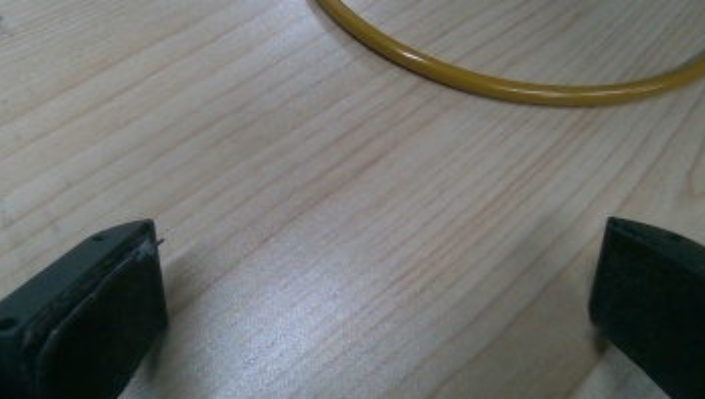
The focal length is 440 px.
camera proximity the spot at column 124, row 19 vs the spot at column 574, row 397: the spot at column 574, row 397
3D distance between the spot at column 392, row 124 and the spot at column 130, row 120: 71 mm
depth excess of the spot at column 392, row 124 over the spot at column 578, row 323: 23 mm
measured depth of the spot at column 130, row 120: 117 mm
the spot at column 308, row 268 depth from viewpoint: 100 mm
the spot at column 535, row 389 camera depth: 90 mm
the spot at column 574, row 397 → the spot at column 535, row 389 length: 8 mm
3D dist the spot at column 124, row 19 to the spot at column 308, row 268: 101 mm
